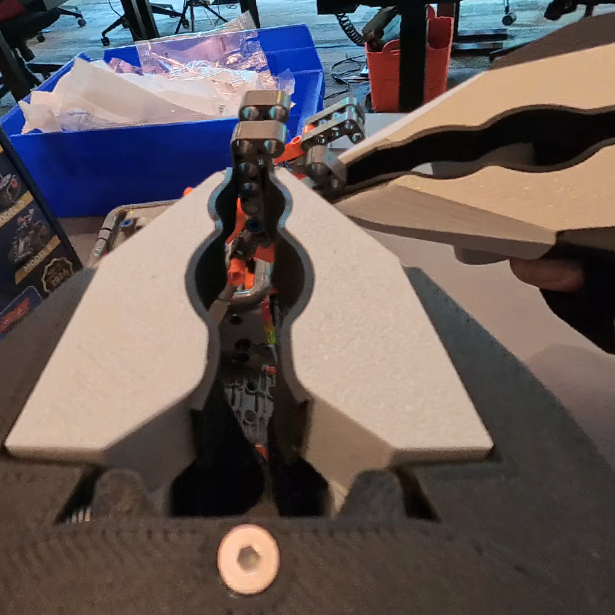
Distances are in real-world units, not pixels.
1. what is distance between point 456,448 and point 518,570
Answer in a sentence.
Taking depth into account, point 456,448 and point 518,570 are 0.6 in apart.
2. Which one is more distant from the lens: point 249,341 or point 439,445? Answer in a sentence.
Between point 249,341 and point 439,445, the greater distance from the camera belongs to point 249,341.
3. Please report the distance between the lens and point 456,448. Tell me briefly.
Point 456,448 appears at a camera distance of 2.8 in.
